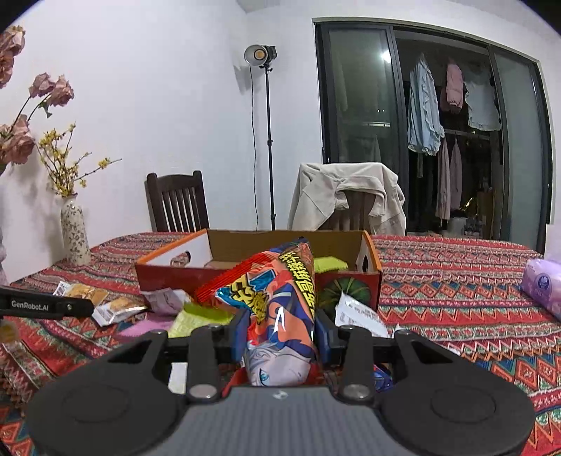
### Estimate depth: the spot at pixel column 159, row 116. [centimetres]
96.3 cm

### Estimate the distance from the camera to the spot at pixel column 467, row 159. [centimetres]
266.9 cm

### I'm trying to figure out if the spot at pixel column 206, row 280 or the spot at pixel column 352, row 47 is closer to the camera. Which?
the spot at pixel column 206, row 280

### Is it the case that the spot at pixel column 114, row 245 lies farther from the camera than the spot at pixel column 375, row 95?
nope

